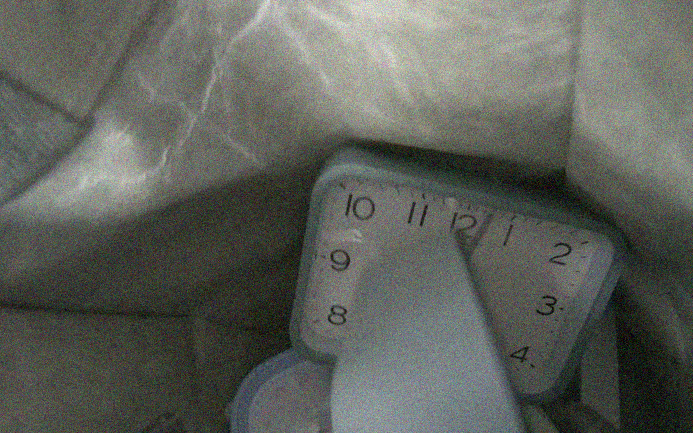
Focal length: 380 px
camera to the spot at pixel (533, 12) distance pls 75 mm
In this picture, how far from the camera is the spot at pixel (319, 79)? 99 mm
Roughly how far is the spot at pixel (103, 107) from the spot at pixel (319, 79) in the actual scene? 54 mm
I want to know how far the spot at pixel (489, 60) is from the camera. 86 mm
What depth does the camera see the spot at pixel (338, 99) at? 103 mm
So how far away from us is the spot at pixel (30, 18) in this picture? 68 mm
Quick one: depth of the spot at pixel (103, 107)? 90 mm
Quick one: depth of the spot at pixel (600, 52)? 77 mm
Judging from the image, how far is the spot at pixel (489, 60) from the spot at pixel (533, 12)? 12 mm
